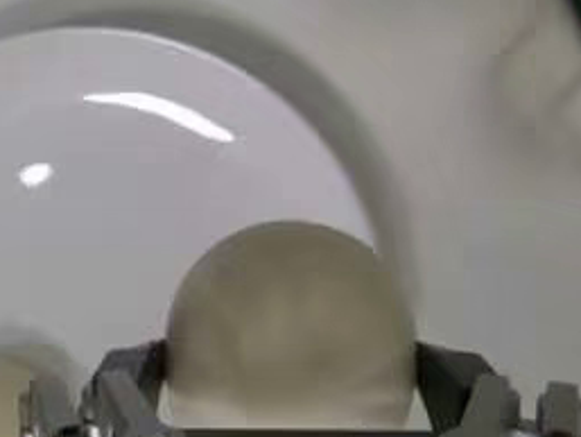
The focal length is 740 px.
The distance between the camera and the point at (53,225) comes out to forty-one centimetres.
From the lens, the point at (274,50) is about forty-one centimetres away.
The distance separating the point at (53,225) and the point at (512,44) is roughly twenty-eight centimetres.
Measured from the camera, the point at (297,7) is forty centimetres away.
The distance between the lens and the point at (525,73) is thirty-nine centimetres.
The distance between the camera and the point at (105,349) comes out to forty-three centimetres.
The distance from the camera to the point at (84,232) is forty-two centimetres.
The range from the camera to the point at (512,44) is forty-one centimetres.
